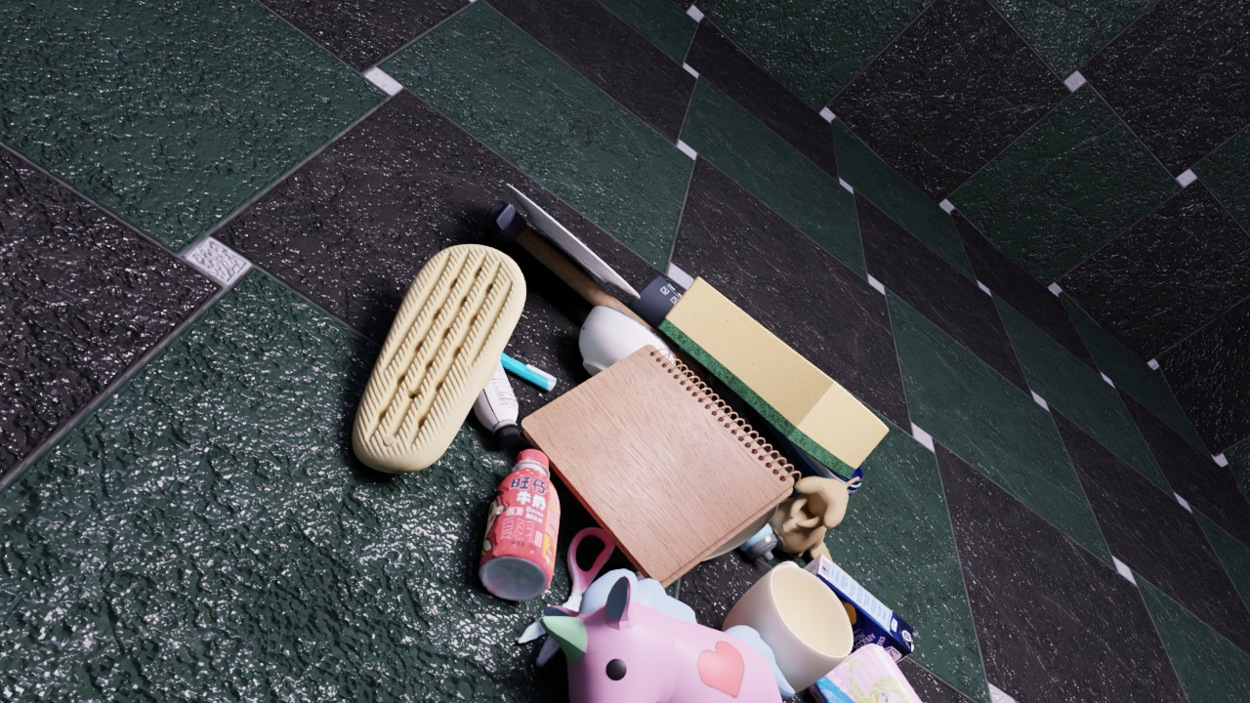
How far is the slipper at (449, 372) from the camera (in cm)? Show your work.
Edges: (489, 246), (387, 473)
Real size across the view ≈ 22.6 cm
Apparent size = √((489 − 387)² + (473 − 246)²) = 249 px
Focal length ≈ 900 px
Depth = focal length × real size / apparent size = 900 × 22.6 / 249 = 81.7 cm
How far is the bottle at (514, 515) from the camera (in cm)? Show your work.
Edges: (533, 448), (511, 601)
Real size across the view ≈ 13.2 cm
Apparent size = √((533 − 511)² + (601 − 448)²) = 155 px
Depth = focal length × real size / apparent size = 900 × 13.2 / 155 = 76.6 cm
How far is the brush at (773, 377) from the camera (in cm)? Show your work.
Edges: (677, 300), (867, 455)
Real size across the view ≈ 28.5 cm
Apparent size = √((867 − 677)² + (455 − 300)²) = 245 px
Depth = focal length × real size / apparent size = 900 × 28.5 / 245 = 104.7 cm
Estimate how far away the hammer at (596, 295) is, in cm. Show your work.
Edges: (495, 203), (706, 383)
Real size across the view ≈ 32.4 cm
Apparent size = √((706 − 495)² + (383 − 203)²) = 277 px
Depth = focal length × real size / apparent size = 900 × 32.4 / 277 = 105.3 cm
